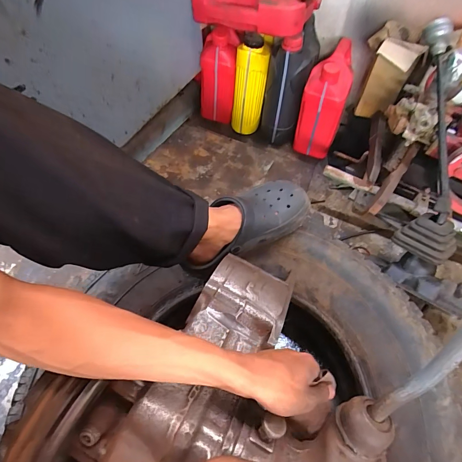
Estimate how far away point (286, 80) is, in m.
0.891
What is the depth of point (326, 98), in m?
0.876
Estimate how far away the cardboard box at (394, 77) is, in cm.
83.3
